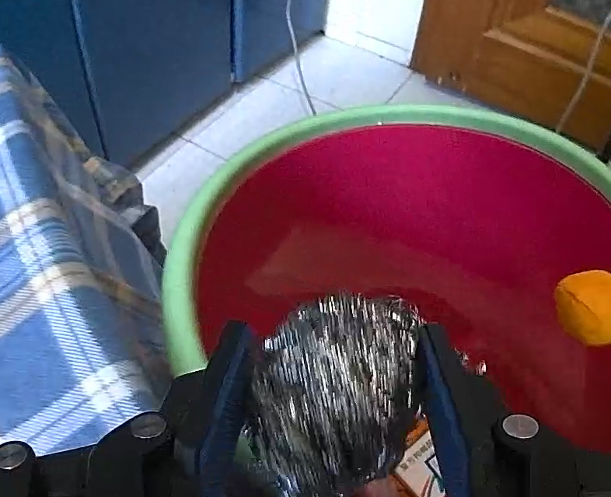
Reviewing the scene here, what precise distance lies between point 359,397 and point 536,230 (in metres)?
0.238

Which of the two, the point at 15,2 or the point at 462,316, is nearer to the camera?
the point at 462,316

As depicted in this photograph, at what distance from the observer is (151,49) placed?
78.5 centimetres

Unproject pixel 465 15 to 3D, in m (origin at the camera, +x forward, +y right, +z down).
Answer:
(0.988, 0.371, -0.545)

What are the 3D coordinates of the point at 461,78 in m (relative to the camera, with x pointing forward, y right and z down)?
(1.120, 0.394, -0.429)

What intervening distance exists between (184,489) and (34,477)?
2.6 centimetres

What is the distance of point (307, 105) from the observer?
1106 millimetres

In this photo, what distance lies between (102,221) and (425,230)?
218 mm

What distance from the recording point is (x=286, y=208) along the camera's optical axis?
0.277 meters

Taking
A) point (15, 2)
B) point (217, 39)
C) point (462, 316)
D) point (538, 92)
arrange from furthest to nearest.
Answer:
1. point (538, 92)
2. point (217, 39)
3. point (15, 2)
4. point (462, 316)

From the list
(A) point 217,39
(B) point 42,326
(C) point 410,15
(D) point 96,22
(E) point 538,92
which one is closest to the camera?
(B) point 42,326

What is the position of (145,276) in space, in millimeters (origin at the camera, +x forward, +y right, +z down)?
(283, -98, 18)

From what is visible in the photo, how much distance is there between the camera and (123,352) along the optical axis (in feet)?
0.496

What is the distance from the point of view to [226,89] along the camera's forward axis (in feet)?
3.515

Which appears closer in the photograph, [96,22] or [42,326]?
[42,326]

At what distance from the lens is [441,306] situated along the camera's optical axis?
1.248 ft

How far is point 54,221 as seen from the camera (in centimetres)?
18.0

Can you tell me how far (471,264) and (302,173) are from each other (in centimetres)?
15.1

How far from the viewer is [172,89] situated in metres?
0.897

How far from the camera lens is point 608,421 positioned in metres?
0.186

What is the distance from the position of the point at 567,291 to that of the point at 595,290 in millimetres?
10

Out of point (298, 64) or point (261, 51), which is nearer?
point (261, 51)
